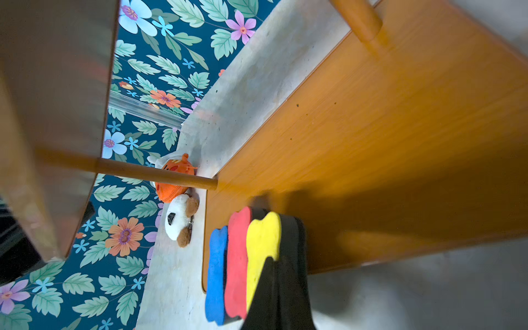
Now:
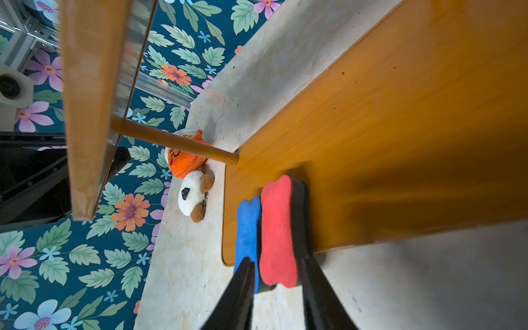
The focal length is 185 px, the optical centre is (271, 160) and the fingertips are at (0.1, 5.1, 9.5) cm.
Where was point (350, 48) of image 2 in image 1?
[304, 81]
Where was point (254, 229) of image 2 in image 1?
[221, 259]
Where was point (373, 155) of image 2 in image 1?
[319, 187]
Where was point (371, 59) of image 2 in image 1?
[318, 94]
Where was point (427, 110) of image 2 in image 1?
[359, 146]
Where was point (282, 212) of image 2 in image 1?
[242, 244]
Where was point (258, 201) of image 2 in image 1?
[225, 231]
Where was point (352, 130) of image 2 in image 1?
[304, 161]
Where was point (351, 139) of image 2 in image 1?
[302, 170]
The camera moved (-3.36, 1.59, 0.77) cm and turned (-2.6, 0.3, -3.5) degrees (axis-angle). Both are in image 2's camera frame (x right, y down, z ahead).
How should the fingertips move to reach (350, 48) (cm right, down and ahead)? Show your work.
In image 1: (304, 81)
Lens distortion: small
With the camera's turn undone = (304, 81) rotated by (2.6, -0.3, 3.5) degrees = (309, 73)
Disparity in x = 309 - 350 = -41 px
Pixels from centre = 309 - 271 = 38 px
Depth = (focal length * move right - pixels from centre * move ahead) / disparity = (185 * (-3.36) - 38 * 0.77) / (-41) = (-621.6 - 29.26) / (-41) = -650.86 / (-41) = 15.9 cm
Right of the camera ~ 6.8 cm
Down from the camera ~ -9.0 cm
From the fingertips = (right, down, depth) - fingertips = (6.8, -9.0, 15.9) - (0.1, 5.1, 9.5) = (6.7, -14.1, 6.4) cm
Between the fingers? no
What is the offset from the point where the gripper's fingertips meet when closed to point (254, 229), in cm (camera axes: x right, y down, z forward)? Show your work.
In image 1: (221, 259)
Lens distortion: small
With the camera's turn undone = (221, 259) rotated by (2.6, -0.3, 3.5) degrees = (216, 245)
Disparity in x = 216 - 254 = -38 px
Pixels from centre = 216 - 271 = -55 px
Depth = (focal length * move right - pixels from centre * move ahead) / disparity = (185 * (-3.36) - (-55) * 0.77) / (-38) = (-621.6 - (-42.35)) / (-38) = -579.25 / (-38) = 15.2 cm
Right of the camera ~ -1.5 cm
Down from the camera ~ 5.3 cm
From the fingertips = (right, down, depth) - fingertips = (-1.5, 5.3, 15.2) - (0.1, 5.1, 9.5) = (-1.6, 0.2, 5.7) cm
Between the fingers? no
